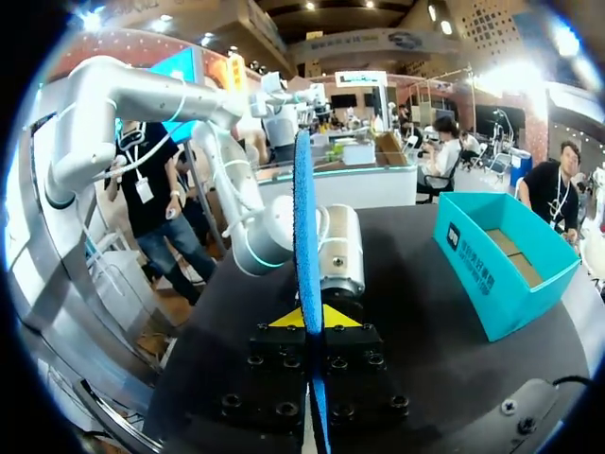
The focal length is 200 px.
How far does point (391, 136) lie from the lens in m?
1.15

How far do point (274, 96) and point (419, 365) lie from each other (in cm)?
138.9

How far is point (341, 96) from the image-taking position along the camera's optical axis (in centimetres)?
549.2

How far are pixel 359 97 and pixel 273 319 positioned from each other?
6982mm

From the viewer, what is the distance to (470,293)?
315mm

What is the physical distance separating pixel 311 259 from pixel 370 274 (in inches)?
15.45

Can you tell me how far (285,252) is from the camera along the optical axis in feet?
1.06

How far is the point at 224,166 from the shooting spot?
389 millimetres

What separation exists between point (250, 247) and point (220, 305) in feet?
0.63

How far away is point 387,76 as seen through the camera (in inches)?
191.32

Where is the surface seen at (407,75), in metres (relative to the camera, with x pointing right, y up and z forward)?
(3.128, 5.366, 4.658)

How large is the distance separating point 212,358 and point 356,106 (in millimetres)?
7036

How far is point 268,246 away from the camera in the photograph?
0.32m

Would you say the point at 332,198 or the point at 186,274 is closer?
the point at 332,198

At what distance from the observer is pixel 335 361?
0.222 ft

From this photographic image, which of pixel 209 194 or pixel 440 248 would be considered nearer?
pixel 440 248

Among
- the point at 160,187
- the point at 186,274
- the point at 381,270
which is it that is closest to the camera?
the point at 381,270

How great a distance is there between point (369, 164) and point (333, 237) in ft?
3.28

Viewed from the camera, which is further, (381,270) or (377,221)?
(377,221)

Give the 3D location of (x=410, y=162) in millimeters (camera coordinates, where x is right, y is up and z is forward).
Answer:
(634, 472, 1171)

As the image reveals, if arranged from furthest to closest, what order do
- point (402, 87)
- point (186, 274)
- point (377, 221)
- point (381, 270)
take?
point (402, 87)
point (186, 274)
point (377, 221)
point (381, 270)

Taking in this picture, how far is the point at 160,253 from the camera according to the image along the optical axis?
3.170 feet

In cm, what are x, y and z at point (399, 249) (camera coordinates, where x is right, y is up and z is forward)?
(22.6, -4.5, 50.8)
